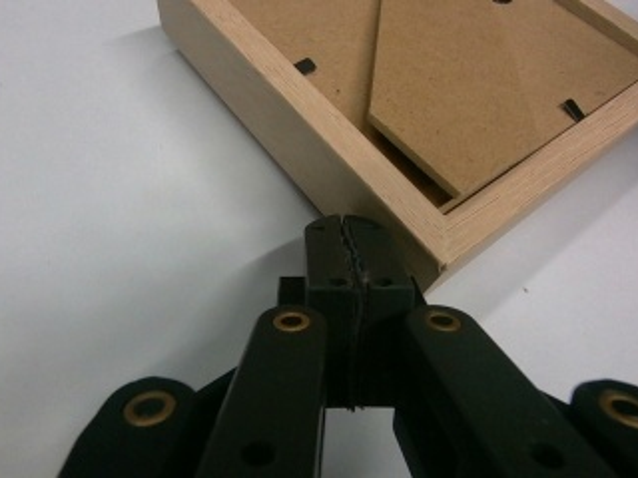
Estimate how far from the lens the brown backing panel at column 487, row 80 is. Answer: 11.0 centimeters from the camera.
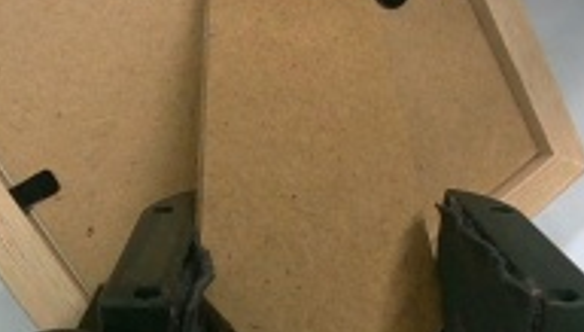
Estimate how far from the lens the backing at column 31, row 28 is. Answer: 10.1 centimeters from the camera.
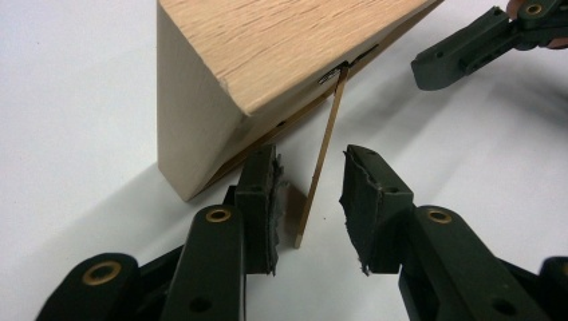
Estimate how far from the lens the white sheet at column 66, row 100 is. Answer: 18.1 centimeters from the camera.
